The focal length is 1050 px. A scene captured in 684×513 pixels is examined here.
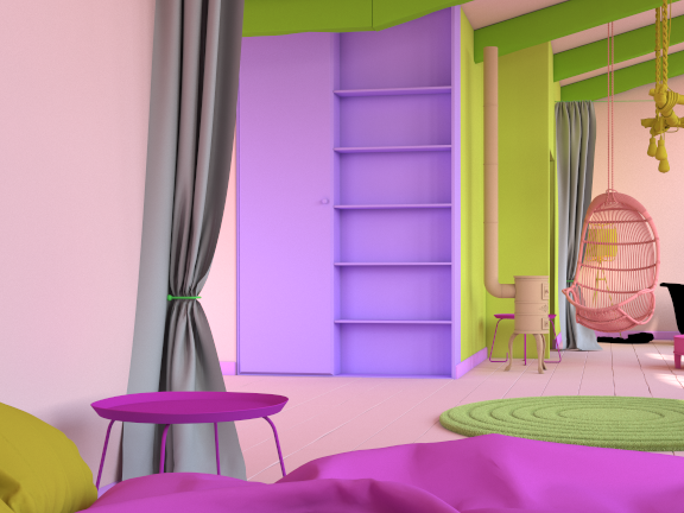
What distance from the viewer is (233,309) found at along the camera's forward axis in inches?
348

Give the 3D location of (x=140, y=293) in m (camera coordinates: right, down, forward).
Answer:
(-0.74, 0.14, 3.94)

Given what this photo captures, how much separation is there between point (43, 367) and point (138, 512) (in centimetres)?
151

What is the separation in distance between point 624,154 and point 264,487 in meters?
12.1

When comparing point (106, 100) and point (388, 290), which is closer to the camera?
point (106, 100)

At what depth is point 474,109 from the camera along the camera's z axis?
964 centimetres

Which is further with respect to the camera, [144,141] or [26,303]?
[144,141]

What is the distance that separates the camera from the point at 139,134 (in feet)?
13.0

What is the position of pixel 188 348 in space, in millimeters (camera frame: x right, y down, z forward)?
(-583, 350, 4029)

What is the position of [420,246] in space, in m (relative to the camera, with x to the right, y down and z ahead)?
(0.66, -0.08, 8.70)

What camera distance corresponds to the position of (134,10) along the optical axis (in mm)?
3943

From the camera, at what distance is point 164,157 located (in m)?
4.03

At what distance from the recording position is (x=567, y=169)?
1164 cm

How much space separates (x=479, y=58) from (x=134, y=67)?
6.12m

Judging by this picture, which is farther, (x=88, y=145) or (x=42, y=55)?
(x=88, y=145)

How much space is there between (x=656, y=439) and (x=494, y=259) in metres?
4.20

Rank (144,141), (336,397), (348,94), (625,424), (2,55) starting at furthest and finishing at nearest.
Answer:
(348,94) > (336,397) > (625,424) > (144,141) > (2,55)

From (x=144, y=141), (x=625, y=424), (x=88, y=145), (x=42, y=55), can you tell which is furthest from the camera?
(x=625, y=424)

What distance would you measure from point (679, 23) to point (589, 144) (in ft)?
5.21

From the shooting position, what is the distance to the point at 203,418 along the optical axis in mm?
2977

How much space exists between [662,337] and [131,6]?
34.9 feet

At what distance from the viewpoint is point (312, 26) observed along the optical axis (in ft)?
25.8

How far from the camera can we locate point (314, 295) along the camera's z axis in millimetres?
8655
